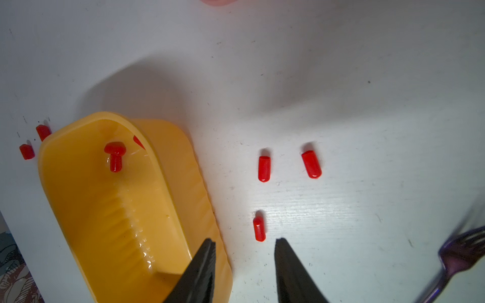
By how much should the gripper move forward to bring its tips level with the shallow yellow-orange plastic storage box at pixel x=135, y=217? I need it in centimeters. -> 11.2 centimeters
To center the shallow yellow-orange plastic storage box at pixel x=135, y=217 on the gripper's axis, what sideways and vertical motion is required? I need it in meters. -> left by 0.153 meters / down by 0.099 meters
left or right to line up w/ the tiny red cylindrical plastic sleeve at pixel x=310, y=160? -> right
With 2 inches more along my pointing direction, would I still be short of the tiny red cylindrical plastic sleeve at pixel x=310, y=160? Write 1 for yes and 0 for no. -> 1
